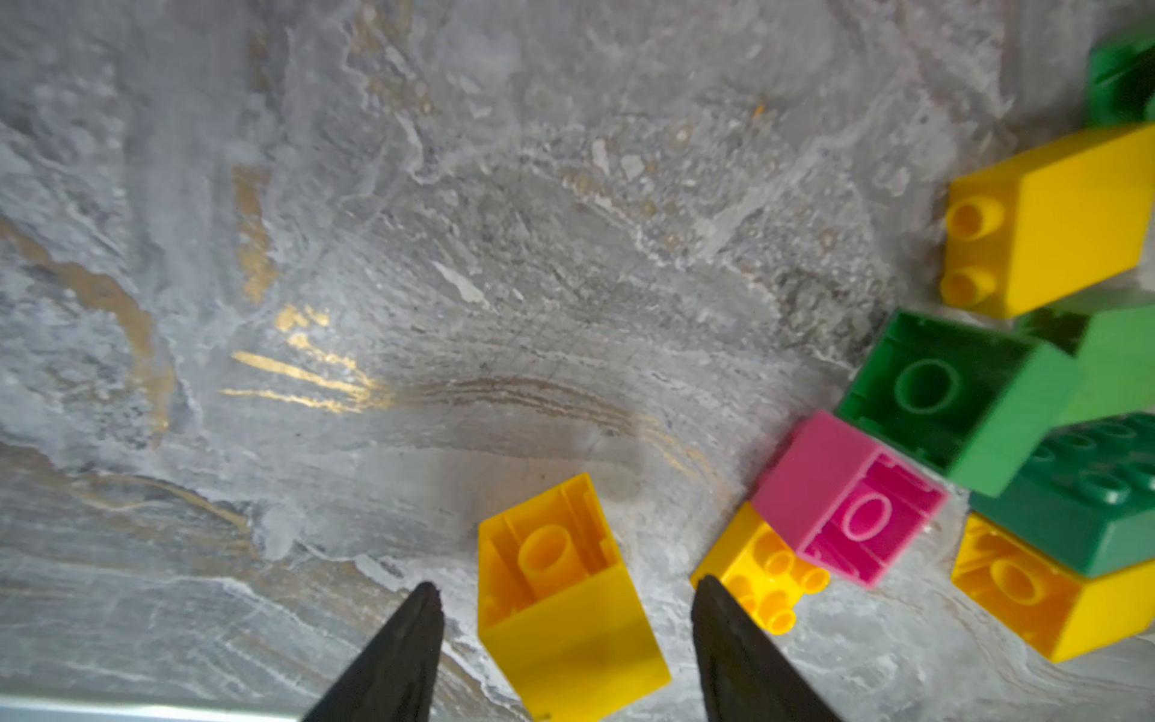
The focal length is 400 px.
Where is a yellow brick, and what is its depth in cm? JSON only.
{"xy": [567, 635], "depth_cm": 8.2}
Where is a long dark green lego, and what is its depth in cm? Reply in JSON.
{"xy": [960, 392], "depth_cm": 9.4}
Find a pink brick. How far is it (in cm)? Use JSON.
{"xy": [844, 500], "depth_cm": 10.3}
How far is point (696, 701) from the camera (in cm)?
15.1
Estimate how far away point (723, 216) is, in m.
0.093
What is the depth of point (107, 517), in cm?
8.9
